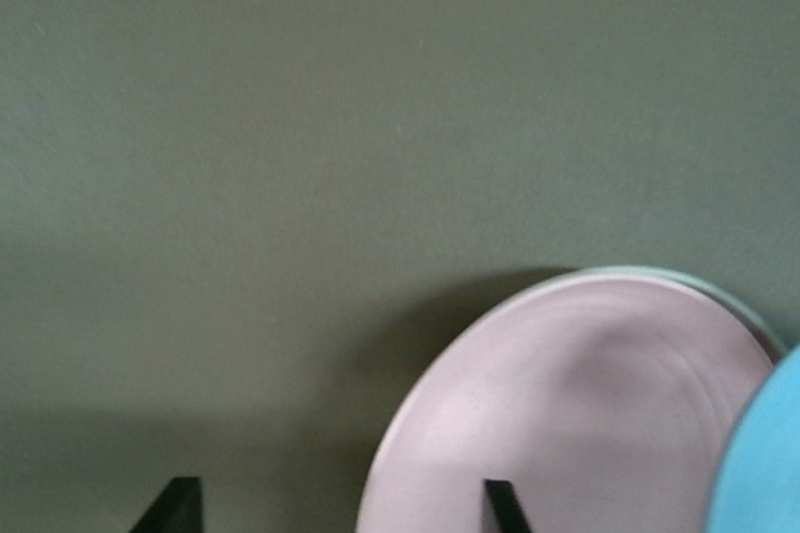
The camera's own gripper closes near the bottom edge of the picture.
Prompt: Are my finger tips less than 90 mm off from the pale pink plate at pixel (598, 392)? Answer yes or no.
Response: no

